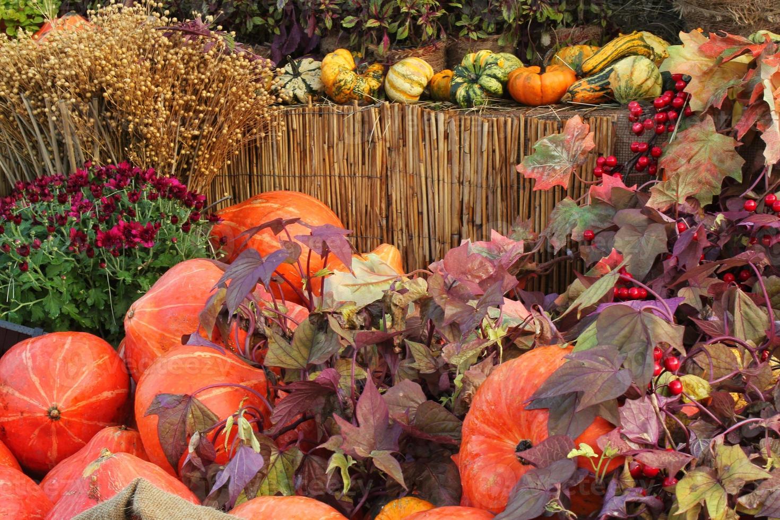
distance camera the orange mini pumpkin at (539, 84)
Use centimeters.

277cm from the camera.

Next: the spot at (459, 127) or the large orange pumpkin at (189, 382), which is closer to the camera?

The large orange pumpkin at (189, 382) is closer.

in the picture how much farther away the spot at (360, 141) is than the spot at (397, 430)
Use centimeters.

Close to 114cm.

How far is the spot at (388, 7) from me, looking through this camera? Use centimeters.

The camera is 306cm from the spot at (388, 7).

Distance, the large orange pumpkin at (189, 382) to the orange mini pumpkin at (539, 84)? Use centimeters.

I get 124cm.

